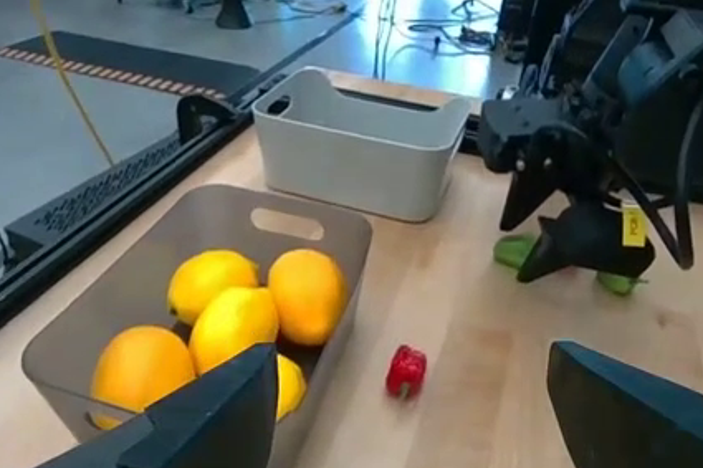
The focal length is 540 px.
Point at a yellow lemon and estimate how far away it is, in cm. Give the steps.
Pixel: (219, 268)
Edge pixels: (169, 304), (246, 258)
Apparent span = sqrt((246 - 169)^2 + (304 - 258)^2) = 90 px
Real span ≈ 6.0 cm
Depth = focal length * real span / apparent span = 540 * 6.0 / 90 = 36.0 cm
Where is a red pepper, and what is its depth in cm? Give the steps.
Pixel: (406, 374)
Edge pixels: (399, 399), (413, 350)
Apparent span = sqrt((413 - 399)^2 + (399 - 350)^2) = 51 px
Real span ≈ 3.4 cm
Depth = focal length * real span / apparent span = 540 * 3.4 / 51 = 36.0 cm
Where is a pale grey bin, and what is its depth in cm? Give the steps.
Pixel: (358, 152)
Edge pixels: (255, 124), (448, 162)
Apparent span = sqrt((448 - 255)^2 + (162 - 124)^2) = 197 px
Real span ≈ 18.1 cm
Depth = focal length * real span / apparent span = 540 * 18.1 / 197 = 49.6 cm
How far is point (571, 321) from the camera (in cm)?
42.6
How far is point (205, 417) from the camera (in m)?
0.073
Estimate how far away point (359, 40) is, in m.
3.628
